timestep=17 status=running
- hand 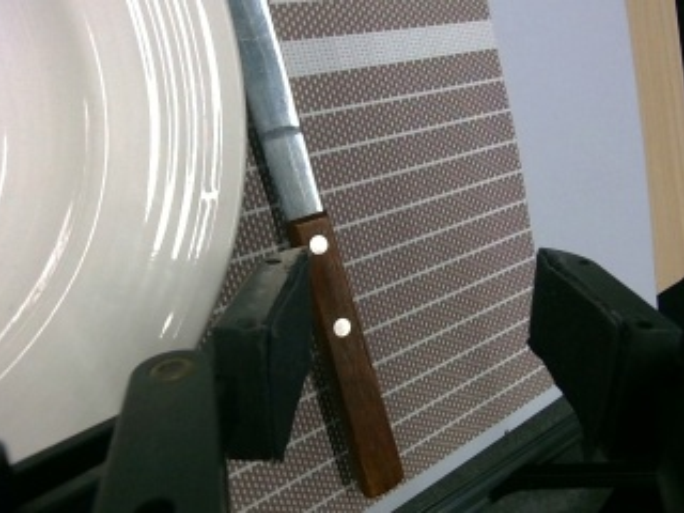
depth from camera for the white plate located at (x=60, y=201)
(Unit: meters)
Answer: approx. 0.104 m
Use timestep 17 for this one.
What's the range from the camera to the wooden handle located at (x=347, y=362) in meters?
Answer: approx. 0.150 m
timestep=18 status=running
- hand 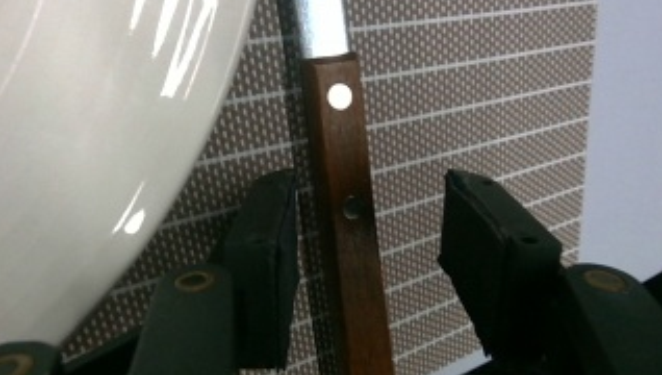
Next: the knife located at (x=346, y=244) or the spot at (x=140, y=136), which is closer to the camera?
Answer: the spot at (x=140, y=136)
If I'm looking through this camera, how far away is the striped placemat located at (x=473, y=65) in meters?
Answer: approx. 0.132 m
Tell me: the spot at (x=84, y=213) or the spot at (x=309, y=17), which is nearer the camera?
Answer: the spot at (x=84, y=213)
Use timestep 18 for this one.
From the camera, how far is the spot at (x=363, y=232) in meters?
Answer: approx. 0.116 m
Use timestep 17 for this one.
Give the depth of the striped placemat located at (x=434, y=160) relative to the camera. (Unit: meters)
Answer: approx. 0.173 m
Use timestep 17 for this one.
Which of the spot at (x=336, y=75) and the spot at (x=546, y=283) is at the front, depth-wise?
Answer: the spot at (x=546, y=283)
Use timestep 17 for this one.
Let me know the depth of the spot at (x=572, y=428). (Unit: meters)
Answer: approx. 0.218 m
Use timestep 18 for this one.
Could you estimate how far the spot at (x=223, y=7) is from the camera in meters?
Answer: approx. 0.066 m
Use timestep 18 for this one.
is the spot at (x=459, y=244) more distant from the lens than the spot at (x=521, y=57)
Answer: no
